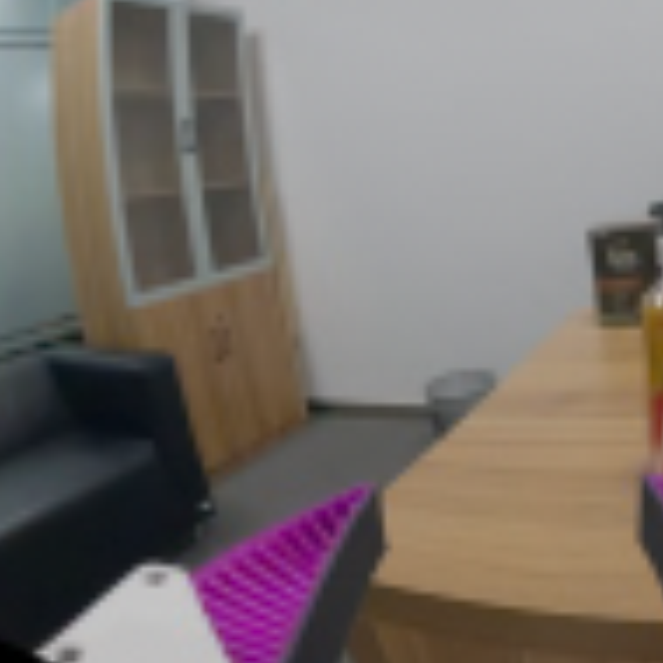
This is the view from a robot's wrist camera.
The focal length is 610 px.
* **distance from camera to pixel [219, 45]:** 235cm
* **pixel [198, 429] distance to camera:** 233cm
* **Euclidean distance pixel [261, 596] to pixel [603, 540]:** 33cm
